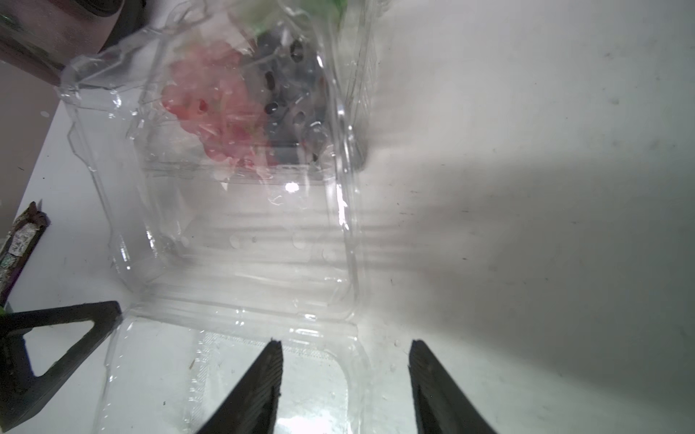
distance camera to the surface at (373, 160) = 18cm
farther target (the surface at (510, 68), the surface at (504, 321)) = the surface at (510, 68)
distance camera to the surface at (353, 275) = 17cm
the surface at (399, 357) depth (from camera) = 15cm
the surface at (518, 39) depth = 16cm
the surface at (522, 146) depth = 15cm
